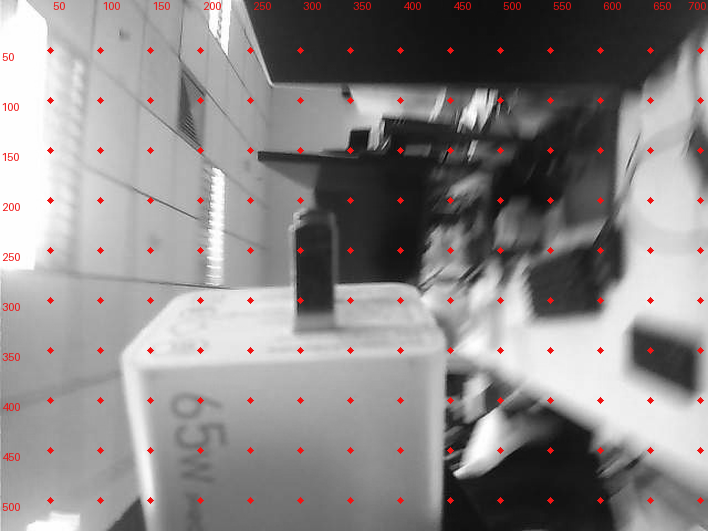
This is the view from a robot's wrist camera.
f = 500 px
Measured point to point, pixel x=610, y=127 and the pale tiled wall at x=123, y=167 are 9 ft apart.
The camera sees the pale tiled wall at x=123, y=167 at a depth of 10 ft.
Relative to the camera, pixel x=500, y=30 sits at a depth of 1 ft.
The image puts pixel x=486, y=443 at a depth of 6 ft.
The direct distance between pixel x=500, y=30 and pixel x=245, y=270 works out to 16 ft.
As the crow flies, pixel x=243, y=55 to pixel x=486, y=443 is 14 ft.
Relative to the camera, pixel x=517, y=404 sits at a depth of 6 ft.
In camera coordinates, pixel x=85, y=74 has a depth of 8 ft.
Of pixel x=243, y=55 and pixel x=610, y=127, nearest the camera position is pixel x=610, y=127.
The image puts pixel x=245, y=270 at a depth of 16 ft.
